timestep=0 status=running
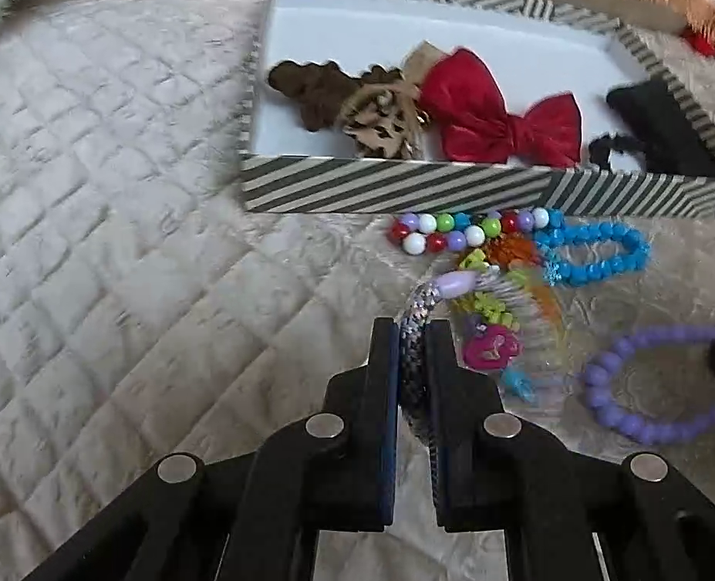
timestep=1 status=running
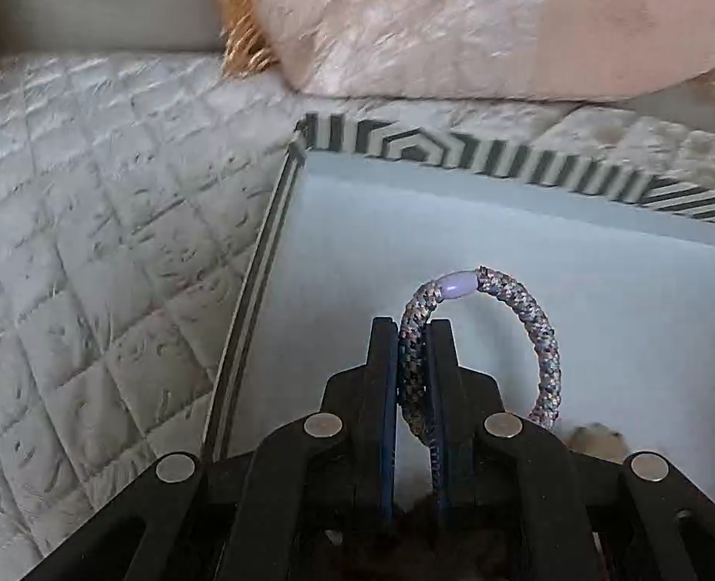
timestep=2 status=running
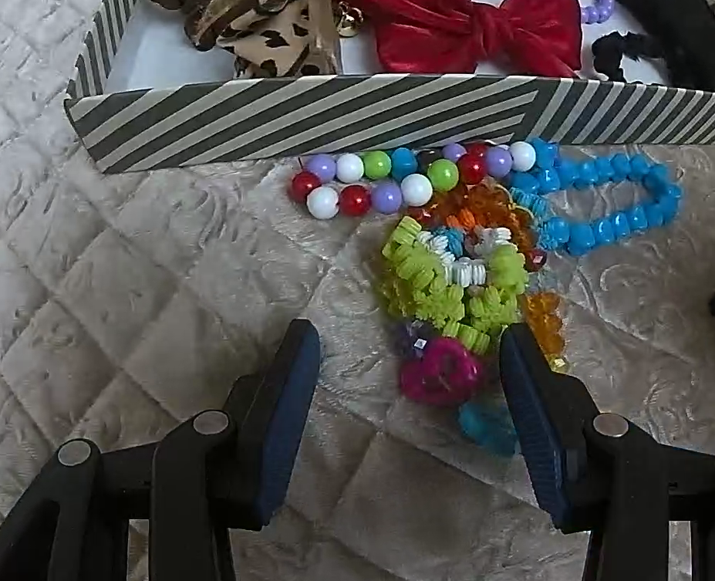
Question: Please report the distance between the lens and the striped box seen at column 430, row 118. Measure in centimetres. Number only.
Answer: 14.1

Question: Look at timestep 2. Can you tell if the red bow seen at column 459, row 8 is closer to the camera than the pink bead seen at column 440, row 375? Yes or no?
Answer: no

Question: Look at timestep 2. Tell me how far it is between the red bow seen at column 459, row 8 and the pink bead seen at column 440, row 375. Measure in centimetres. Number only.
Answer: 13.8

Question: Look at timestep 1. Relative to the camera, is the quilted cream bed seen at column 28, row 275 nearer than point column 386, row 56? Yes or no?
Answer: yes

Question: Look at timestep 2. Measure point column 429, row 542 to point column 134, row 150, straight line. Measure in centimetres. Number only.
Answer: 14.2

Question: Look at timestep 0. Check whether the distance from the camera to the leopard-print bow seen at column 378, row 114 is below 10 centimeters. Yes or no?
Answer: no

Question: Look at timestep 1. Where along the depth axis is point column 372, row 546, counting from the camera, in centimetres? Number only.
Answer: 11.0

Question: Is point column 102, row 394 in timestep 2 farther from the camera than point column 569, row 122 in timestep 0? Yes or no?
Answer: no

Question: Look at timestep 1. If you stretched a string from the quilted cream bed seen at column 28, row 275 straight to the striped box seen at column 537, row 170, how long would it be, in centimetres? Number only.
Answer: 21.9

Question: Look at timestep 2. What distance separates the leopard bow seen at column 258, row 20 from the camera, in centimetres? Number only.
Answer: 12.9

